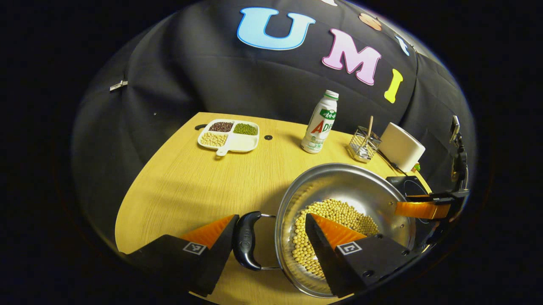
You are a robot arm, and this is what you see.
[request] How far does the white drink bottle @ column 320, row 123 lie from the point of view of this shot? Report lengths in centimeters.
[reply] approximately 32.8 centimeters
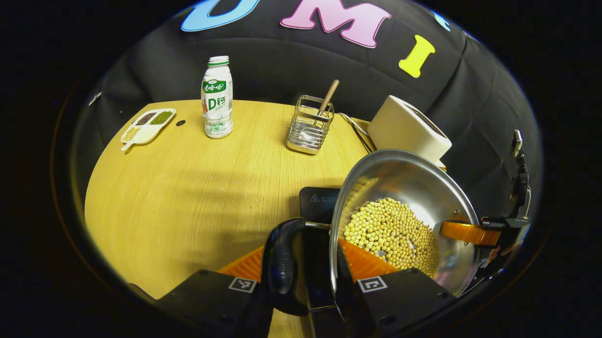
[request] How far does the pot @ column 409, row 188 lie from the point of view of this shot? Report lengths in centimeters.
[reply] approximately 21.6 centimeters
